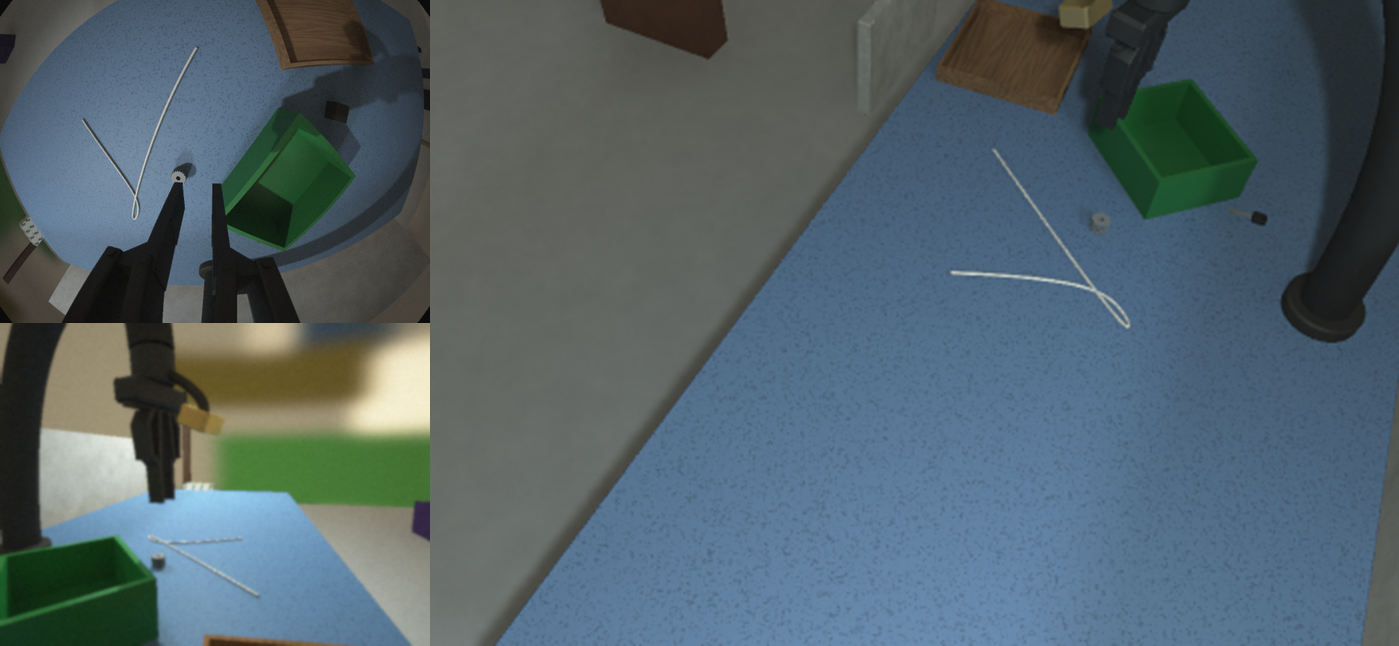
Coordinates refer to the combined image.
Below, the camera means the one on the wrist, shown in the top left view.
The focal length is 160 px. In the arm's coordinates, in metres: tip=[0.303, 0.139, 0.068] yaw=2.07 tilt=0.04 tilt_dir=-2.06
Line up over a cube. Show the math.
Cube: pixel (336, 112)
Going straight down, the gripper lands at: (207, 147)
Gap right in the image: about 0.181 m
Gap up in the image: about 0.070 m
Image right, in the arm's axes = (cos(yaw), sin(yaw)) = (cos(2.07), sin(2.07)) = (-0.479, 0.878)
Image up, in the arm's axes = (-sin(yaw), cos(yaw)) = (-0.878, -0.479)
Move = gap right * image right + gap up * image up = 0.181 * (-0.479, 0.878) + 0.070 * (-0.878, -0.479) = (-0.148, 0.125) m
New position = tip + move = (0.303, 0.139) + (-0.148, 0.125) = (0.155, 0.264) m
Distance to move = sqrt((-0.148)^2 + 0.125^2) = 0.194 m
Lined up before the move (within 0.02 m)? 0.194 >= 0.02, so no
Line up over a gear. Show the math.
Gear: pixel (180, 173)
Going straight down, the gripper lands at: (207, 147)
Gap right in the image: about -0.038 m
Gap up in the image: about -0.035 m
Image right, in the arm's axes = (cos(yaw), sin(yaw)) = (cos(2.07), sin(2.07)) = (-0.479, 0.878)
Image up, in the arm's axes = (-sin(yaw), cos(yaw)) = (-0.878, -0.479)
Move = gap right * image right + gap up * image up = -0.038 * (-0.479, 0.878) + (-0.035) * (-0.878, -0.479) = (0.049, -0.017) m
New position = tip + move = (0.303, 0.139) + (0.049, -0.017) = (0.352, 0.122) m
Distance to move = sqrt(0.049^2 + (-0.017)^2) = 0.052 m
Lined up before the move (within 0.02 m)? 0.052 >= 0.02, so no
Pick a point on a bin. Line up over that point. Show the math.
Bin: pixel (284, 181)
Going straight down, the gripper lands at: (207, 147)
Gap right in the image: about 0.123 m
Gap up in the image: about -0.052 m
Image right, in the arm's axes = (cos(yaw), sin(yaw)) = (cos(2.07), sin(2.07)) = (-0.479, 0.878)
Image up, in the arm's axes = (-sin(yaw), cos(yaw)) = (-0.878, -0.479)
Move = gap right * image right + gap up * image up = 0.123 * (-0.479, 0.878) + (-0.052) * (-0.878, -0.479) = (-0.013, 0.133) m
New position = tip + move = (0.303, 0.139) + (-0.013, 0.133) = (0.290, 0.272) m
Distance to move = sqrt((-0.013)^2 + 0.133^2) = 0.134 m
Lined up before the move (within 0.02 m)? 0.134 >= 0.02, so no
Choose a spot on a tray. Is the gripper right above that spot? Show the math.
Tray: pixel (316, 33)
Going straight down, the gripper lands at: (207, 147)
Gap right in the image: about 0.155 m
Gap up in the image: about 0.190 m
Image right, in the arm's axes = (cos(yaw), sin(yaw)) = (cos(2.07), sin(2.07)) = (-0.479, 0.878)
Image up, in the arm's axes = (-sin(yaw), cos(yaw)) = (-0.878, -0.479)
Move = gap right * image right + gap up * image up = 0.155 * (-0.479, 0.878) + 0.190 * (-0.878, -0.479) = (-0.241, 0.045) m
New position = tip + move = (0.303, 0.139) + (-0.241, 0.045) = (0.062, 0.184) m
Distance to move = sqrt((-0.241)^2 + 0.045^2) = 0.245 m
Lined up (within 0.02 m)? 0.245 >= 0.02, so no
